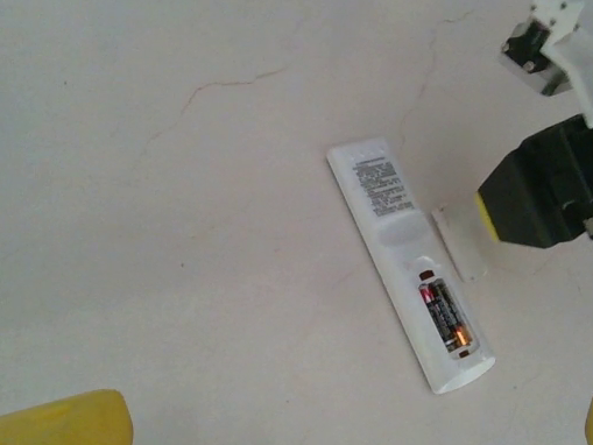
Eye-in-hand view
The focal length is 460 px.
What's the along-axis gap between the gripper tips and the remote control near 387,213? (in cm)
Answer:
22.1 centimeters
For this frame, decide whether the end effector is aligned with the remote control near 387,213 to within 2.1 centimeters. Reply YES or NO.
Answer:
NO
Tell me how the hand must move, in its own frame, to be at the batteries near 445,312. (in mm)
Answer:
right 59 millimeters; down 100 millimeters; forward 181 millimeters
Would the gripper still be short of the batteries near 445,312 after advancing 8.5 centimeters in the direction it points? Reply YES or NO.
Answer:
YES
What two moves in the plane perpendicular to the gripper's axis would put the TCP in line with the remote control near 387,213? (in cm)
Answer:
right 2.2 centimeters; down 4.6 centimeters
